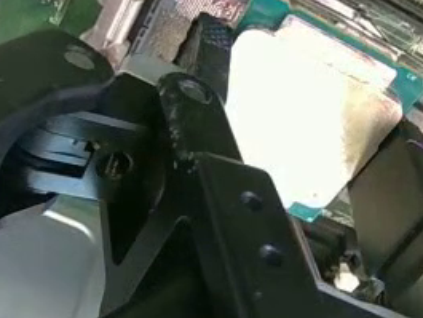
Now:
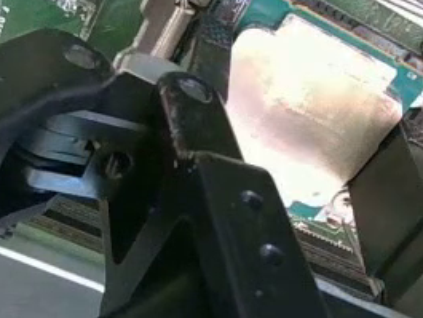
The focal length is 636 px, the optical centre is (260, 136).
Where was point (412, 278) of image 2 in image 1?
on the gripper
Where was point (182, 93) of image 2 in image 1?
on the gripper
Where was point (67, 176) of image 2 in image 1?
on the gripper
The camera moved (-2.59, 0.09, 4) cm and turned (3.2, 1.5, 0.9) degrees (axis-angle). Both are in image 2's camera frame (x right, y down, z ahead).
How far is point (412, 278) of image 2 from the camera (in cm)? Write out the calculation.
In image 1: it moves with the camera, so can't triangulate
Depth ≈ 11.9 cm
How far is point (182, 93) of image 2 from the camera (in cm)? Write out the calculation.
In image 1: it moves with the camera, so can't triangulate
Depth ≈ 11.0 cm
